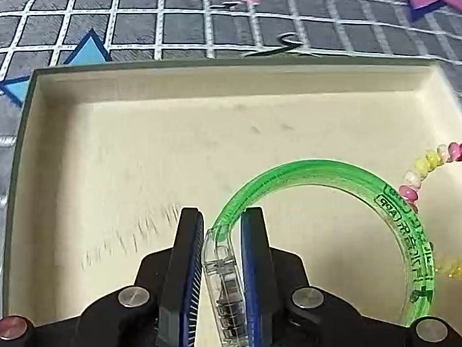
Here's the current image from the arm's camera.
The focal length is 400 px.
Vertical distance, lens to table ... 20.8 cm
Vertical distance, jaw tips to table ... 8.4 cm
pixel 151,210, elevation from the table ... 0.0 cm
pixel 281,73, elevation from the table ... 2.3 cm
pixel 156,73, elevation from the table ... 2.6 cm
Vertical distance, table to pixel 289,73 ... 2.3 cm
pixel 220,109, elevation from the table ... 0.0 cm
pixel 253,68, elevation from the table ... 2.7 cm
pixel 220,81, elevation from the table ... 1.8 cm
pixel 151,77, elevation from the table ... 2.3 cm
